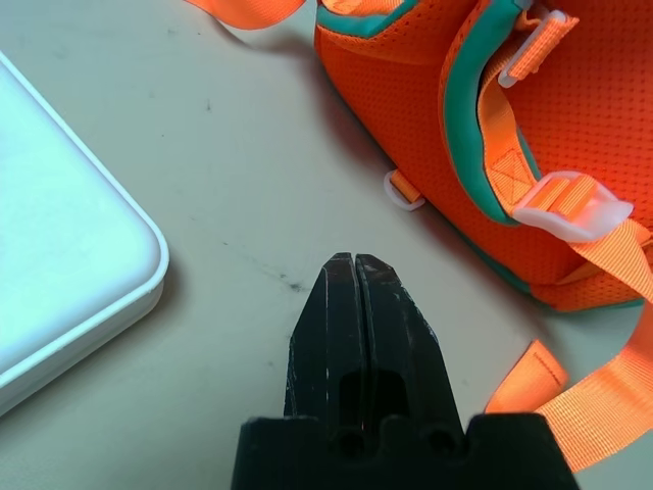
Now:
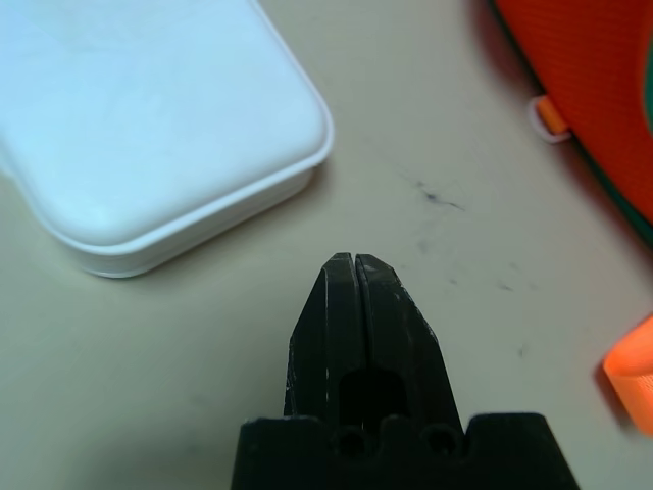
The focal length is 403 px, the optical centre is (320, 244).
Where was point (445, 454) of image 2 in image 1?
on the gripper
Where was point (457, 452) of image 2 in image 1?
on the gripper
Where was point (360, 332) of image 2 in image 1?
on the gripper
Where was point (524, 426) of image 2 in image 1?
on the gripper
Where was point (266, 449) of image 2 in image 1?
on the gripper
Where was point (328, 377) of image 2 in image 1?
on the gripper
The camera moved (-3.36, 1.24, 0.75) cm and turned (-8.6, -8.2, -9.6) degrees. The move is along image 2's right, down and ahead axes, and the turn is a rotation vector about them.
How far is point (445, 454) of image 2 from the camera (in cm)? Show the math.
In image 1: it moves with the camera, so can't triangulate
Depth ≈ 6.3 cm
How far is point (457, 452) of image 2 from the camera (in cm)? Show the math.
In image 1: it moves with the camera, so can't triangulate
Depth ≈ 6.2 cm
